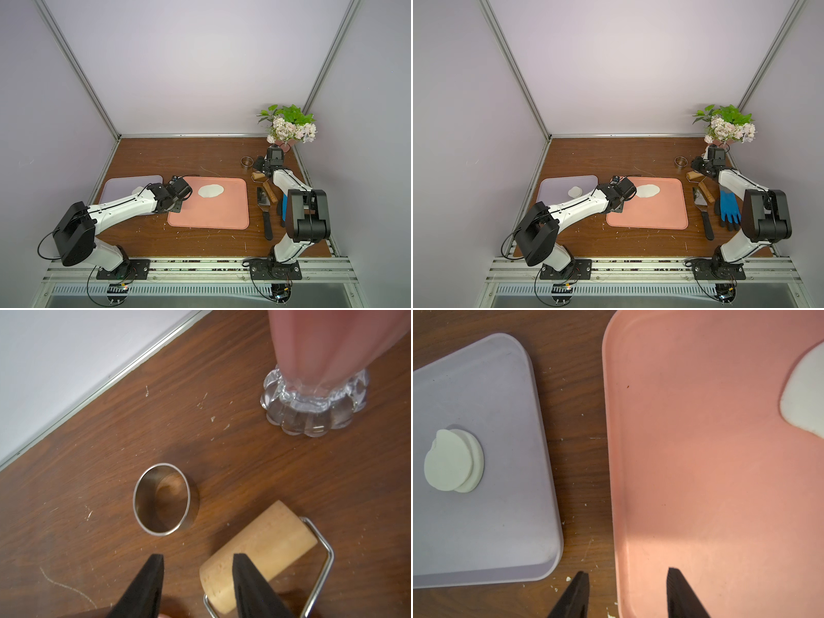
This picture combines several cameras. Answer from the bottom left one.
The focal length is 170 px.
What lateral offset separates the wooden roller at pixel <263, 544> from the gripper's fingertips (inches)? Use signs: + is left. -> -2.3
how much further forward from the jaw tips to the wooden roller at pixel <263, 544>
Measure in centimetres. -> 3.5
